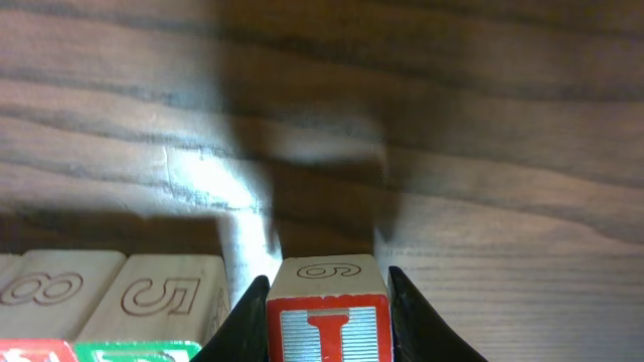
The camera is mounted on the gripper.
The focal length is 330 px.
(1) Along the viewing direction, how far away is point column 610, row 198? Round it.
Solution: About 10 centimetres from the camera.
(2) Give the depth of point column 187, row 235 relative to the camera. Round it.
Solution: 10 centimetres from the camera.
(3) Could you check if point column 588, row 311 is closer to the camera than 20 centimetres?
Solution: Yes
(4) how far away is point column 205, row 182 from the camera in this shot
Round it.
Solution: Roughly 9 centimetres from the viewpoint.
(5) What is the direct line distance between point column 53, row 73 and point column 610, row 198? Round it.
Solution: Somewhere around 16 centimetres.
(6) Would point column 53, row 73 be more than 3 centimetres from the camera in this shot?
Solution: Yes
